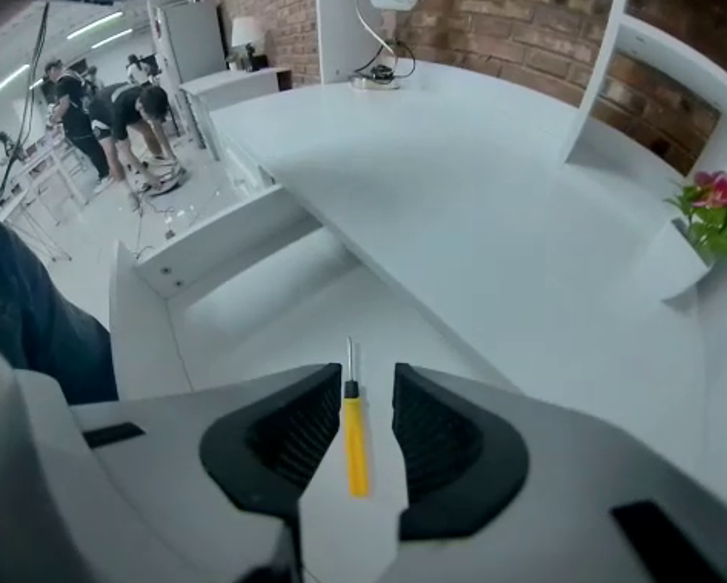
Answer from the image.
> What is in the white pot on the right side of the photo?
A plant with green leaves and pink flowers is in the white pot.
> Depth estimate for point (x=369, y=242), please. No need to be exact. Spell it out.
nineteen centimetres
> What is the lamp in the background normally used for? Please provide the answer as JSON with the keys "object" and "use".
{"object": "lamp", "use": "providing light"}
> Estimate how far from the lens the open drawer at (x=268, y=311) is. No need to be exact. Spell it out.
thirty-one centimetres
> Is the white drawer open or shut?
The white drawer is open.
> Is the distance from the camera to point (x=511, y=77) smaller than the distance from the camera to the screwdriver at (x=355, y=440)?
nope
